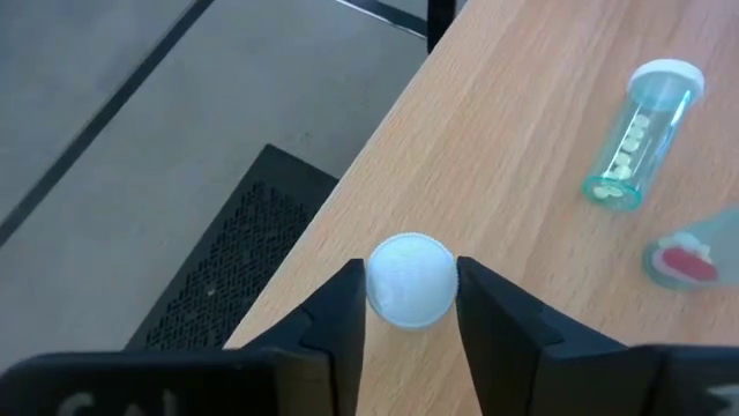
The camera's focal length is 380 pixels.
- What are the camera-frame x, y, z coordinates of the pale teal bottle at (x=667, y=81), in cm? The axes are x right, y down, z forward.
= (12.4, -5.5, 15.6)
